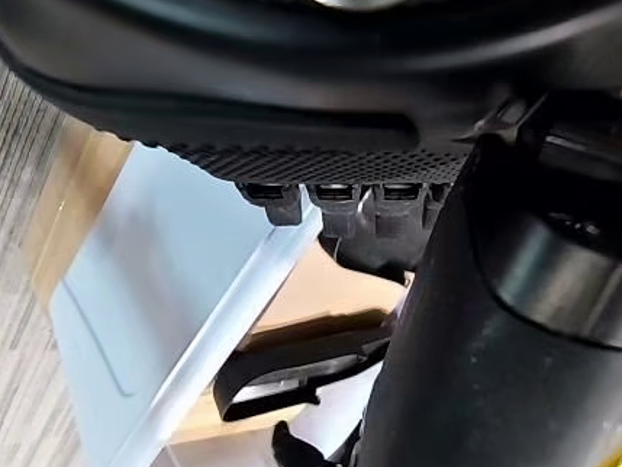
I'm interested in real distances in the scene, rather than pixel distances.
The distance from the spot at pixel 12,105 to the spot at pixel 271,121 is 673 mm.
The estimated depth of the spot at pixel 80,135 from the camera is 682 mm.
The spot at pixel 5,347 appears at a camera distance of 869 mm.
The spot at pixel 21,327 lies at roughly 860 mm from the camera.
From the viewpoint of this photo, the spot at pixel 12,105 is 620 mm away.
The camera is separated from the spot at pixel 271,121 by 69 mm.
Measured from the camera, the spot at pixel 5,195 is 689 mm away.
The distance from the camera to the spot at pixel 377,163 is 86 mm.
